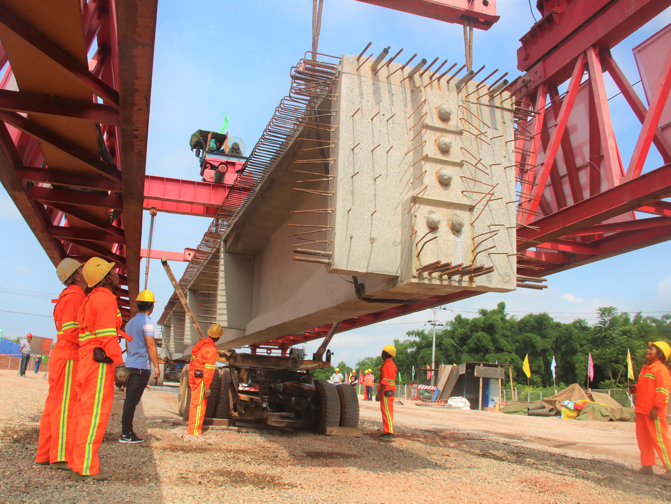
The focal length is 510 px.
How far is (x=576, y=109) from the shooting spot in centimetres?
907

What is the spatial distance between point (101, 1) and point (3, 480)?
470 centimetres

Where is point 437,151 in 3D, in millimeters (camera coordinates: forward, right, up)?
(5630, 1113, 1091)

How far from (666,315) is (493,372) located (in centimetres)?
1937

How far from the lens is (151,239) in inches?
406

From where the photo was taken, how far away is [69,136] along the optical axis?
18.7ft

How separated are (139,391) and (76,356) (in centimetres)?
191

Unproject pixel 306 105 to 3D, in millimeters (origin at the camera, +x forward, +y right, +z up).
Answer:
(6816, -385, 1942)

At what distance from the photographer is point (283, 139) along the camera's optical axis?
773cm

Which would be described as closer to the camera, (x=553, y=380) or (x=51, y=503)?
(x=51, y=503)

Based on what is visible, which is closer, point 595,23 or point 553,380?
point 595,23

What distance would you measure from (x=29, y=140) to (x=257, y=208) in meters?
3.79

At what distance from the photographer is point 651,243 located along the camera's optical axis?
309 inches

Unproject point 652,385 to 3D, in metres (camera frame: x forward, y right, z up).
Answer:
(6.51, 3.98, -1.67)

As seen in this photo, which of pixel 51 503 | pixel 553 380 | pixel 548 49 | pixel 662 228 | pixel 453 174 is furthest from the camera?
pixel 553 380

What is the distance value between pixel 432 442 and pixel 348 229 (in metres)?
5.28

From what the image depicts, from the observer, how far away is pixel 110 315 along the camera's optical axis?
4288mm

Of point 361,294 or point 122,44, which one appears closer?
point 122,44

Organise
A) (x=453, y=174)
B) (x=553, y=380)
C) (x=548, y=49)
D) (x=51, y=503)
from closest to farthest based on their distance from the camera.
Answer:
1. (x=51, y=503)
2. (x=453, y=174)
3. (x=548, y=49)
4. (x=553, y=380)

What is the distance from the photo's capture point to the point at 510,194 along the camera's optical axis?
19.5 ft

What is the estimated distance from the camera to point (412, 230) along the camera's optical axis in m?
5.37

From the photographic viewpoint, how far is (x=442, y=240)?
5.39m

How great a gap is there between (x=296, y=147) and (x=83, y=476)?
4.77m
